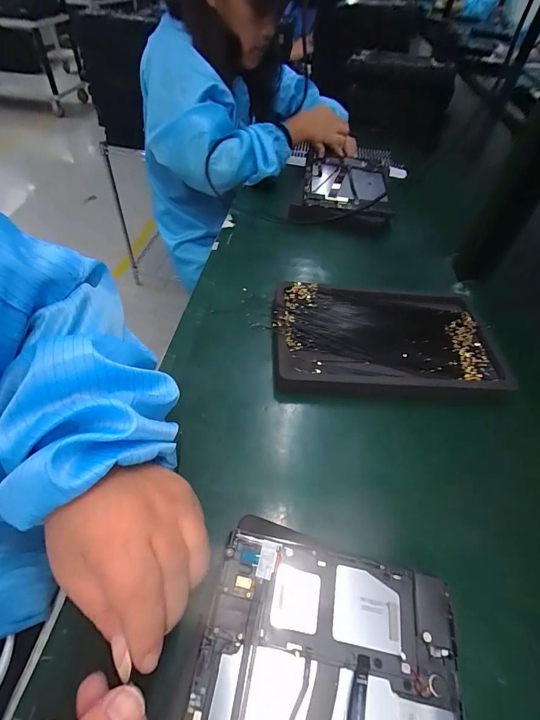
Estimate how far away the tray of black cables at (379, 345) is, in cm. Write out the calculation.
Edge pixels: (272, 348), (500, 352)
Real size ≈ 25.8 cm
Size in pixels = √((500 - 272)² + (352 - 348)²) = 228 px
Focal length ≈ 370 px
Distance from the camera = focal length · real size / size in pixels = 370 · 25.8 / 228 = 41.9 cm
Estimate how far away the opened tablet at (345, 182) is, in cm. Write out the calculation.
Edge pixels: (304, 178), (388, 178)
Real size ≈ 15.1 cm
Size in pixels = 388 - 304 = 84 px
Distance from the camera = focal length · real size / size in pixels = 370 · 15.1 / 84 = 66.5 cm
